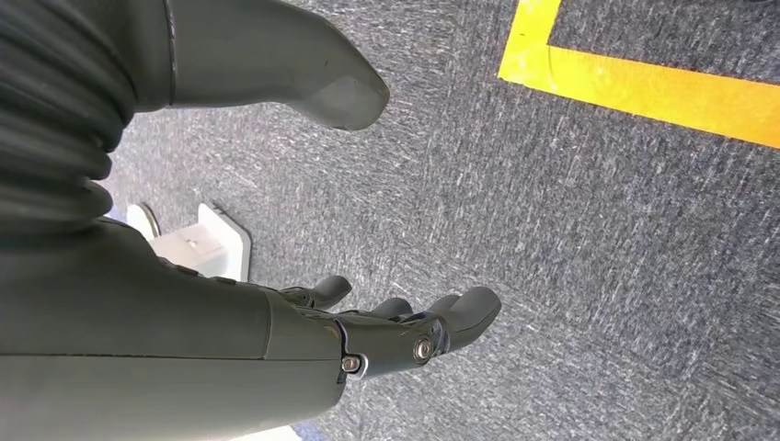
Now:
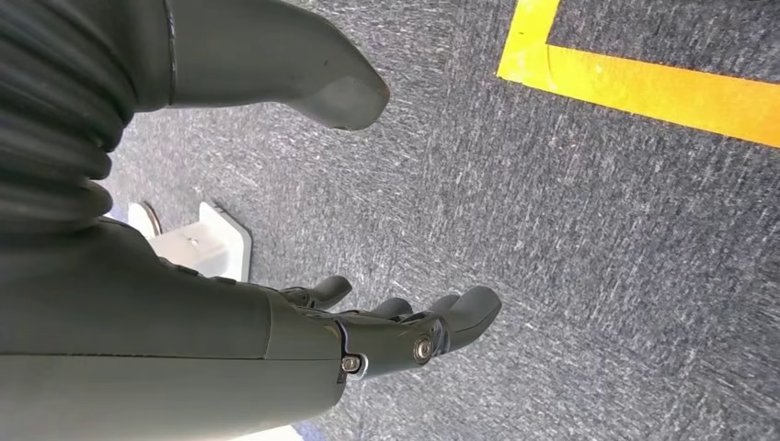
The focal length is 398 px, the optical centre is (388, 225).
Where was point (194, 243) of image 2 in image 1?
[193, 244]
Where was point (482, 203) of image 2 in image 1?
[483, 204]
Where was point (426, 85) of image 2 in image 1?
[426, 86]
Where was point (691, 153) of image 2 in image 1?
[693, 155]
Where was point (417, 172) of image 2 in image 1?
[417, 173]
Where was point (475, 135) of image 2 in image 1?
[475, 136]
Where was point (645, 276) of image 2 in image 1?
[646, 277]
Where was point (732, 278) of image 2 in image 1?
[734, 280]
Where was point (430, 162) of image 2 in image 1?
[431, 163]
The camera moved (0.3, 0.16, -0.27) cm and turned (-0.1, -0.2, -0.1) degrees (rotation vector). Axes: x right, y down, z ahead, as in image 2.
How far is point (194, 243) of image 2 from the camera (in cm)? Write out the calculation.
In image 1: (193, 244)
Lens distortion: small
Without the rotation = (193, 244) rotated by (0.1, 0.2, 0.1) degrees = (195, 243)
Disparity in x = 195 - 194 = 1 px, too small to triangulate
Depth ≈ 118.7 cm
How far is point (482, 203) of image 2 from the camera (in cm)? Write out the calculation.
In image 1: (483, 204)
Lens distortion: small
Without the rotation = (483, 204) rotated by (0.1, 0.2, 0.1) degrees = (485, 203)
Disparity in x = 485 - 482 = 3 px, too small to triangulate
Depth ≈ 70.2 cm
